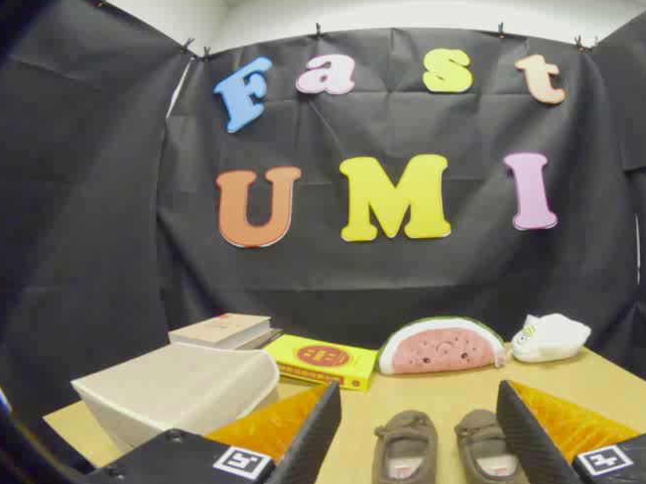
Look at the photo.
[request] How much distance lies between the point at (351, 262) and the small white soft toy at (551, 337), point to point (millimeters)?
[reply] 661 mm
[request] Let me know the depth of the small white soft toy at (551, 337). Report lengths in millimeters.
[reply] 565 mm
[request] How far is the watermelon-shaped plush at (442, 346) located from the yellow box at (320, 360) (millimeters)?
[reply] 280 mm
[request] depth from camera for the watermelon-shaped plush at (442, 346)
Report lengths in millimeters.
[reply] 649 mm
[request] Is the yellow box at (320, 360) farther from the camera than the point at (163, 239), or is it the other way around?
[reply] the point at (163, 239)
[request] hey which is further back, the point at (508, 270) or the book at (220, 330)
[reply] the point at (508, 270)
